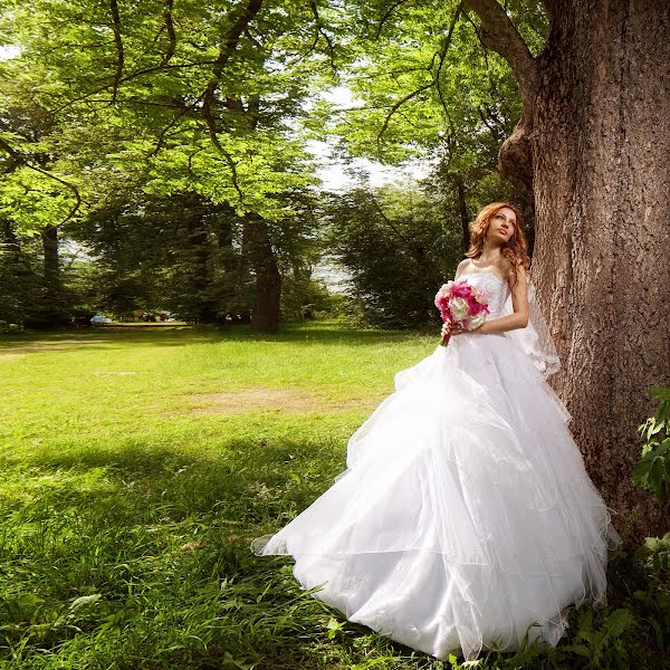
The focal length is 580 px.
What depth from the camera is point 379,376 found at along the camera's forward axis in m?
11.5

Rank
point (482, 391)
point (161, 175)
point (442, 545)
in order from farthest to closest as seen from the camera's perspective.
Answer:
point (161, 175)
point (482, 391)
point (442, 545)

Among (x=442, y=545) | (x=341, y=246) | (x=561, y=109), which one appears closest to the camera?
(x=442, y=545)

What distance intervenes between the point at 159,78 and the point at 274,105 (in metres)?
15.7

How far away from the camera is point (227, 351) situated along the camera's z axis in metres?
16.7

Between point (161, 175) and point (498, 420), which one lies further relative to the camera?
point (161, 175)

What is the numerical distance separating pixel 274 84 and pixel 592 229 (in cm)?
837

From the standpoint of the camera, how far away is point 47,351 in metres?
18.2

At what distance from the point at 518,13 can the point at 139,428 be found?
9.36 meters

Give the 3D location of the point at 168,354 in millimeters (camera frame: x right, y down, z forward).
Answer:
(-4761, 557, 16594)

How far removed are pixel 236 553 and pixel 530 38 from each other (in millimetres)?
11146

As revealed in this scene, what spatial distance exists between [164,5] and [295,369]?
762 cm

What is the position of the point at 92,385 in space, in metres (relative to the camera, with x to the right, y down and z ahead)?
(-4.69, 0.98, 11.23)

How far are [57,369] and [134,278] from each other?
1679 cm

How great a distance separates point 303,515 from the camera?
3559 mm

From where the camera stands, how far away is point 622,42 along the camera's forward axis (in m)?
3.62

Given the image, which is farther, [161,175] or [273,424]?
[161,175]

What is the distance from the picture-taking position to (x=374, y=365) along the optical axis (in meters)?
13.0

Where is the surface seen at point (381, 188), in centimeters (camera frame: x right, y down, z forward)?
(229, -726, 2877)

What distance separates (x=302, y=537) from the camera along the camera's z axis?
11.3ft

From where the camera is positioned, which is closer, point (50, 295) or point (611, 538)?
point (611, 538)

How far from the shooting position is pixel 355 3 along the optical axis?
8.21 meters

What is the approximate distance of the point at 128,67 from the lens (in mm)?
8031
